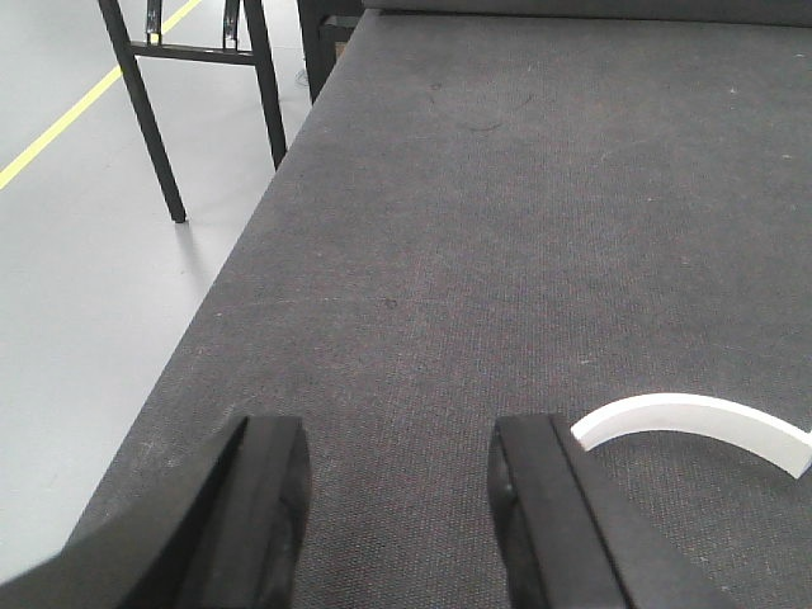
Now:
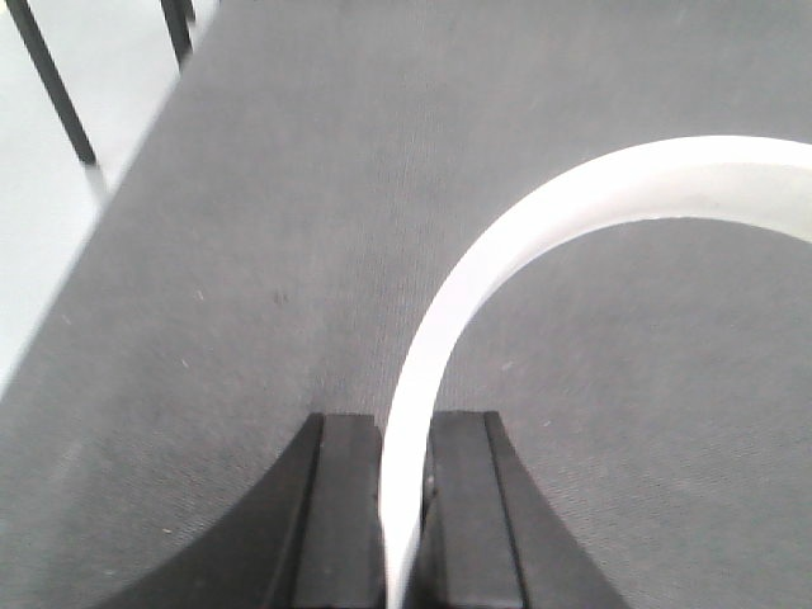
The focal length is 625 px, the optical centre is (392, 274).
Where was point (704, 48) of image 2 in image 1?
[759, 114]
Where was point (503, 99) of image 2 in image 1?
[576, 153]
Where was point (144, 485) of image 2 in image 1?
hidden
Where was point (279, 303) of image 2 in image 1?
[390, 307]
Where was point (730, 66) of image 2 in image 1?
[783, 129]
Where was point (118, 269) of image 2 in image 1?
[258, 277]
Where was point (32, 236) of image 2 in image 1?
[126, 285]
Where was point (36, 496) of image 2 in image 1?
[203, 440]
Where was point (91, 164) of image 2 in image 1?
[182, 220]
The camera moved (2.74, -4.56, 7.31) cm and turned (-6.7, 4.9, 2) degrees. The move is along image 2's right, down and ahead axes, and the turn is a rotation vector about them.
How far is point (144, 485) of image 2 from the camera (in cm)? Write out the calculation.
In image 1: hidden, so can't triangulate
Depth by eye ≈ 29.8 cm
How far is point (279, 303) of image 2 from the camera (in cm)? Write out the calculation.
In image 1: (390, 307)
Lens distortion: small
Without the rotation = (390, 307) rotated by (6.7, -4.9, -2) degrees = (336, 235)
Parallax in y = 235 - 303 = -68 px
Pixels from centre = 235 - 274 = -39 px
Depth = (focal length * move down - pixels from centre * move ahead) / parallax = (625 * (-4.56) - (-39) * 7.31) / (-68) = (-2850 - (-285.09)) / (-68) = -2564.91 / (-68) = 37.7 cm
